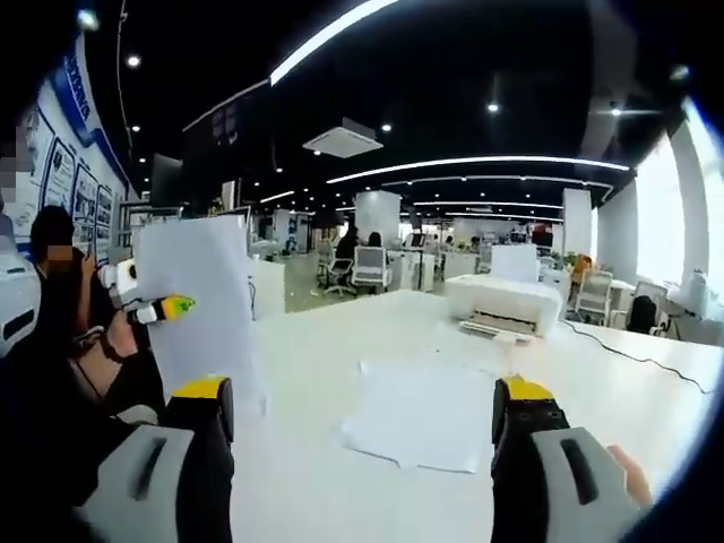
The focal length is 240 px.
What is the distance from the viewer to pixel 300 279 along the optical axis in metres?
5.148

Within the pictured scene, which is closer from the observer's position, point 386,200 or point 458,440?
point 458,440

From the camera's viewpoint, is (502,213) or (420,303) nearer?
(420,303)

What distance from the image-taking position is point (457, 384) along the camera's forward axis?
417mm

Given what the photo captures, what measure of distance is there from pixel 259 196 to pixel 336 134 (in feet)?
11.137

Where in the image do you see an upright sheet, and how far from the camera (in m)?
(198, 300), 0.248 m

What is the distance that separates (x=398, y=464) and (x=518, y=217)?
241.64 inches

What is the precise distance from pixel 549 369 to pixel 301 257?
17.738 feet

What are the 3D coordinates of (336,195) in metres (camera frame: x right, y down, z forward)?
(-0.611, -1.886, 5.410)

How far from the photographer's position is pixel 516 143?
2826 mm

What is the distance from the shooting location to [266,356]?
0.506 m

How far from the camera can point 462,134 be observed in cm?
299.0

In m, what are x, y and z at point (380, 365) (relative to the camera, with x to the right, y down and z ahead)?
(0.041, 0.203, 0.503)

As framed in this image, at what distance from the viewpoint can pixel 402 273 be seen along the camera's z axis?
12.360 feet

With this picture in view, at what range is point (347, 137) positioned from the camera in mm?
2934

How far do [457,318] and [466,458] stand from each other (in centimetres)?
64.2

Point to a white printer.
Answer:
[503, 303]

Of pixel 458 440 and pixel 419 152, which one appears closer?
pixel 458 440

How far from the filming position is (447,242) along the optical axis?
17.886ft
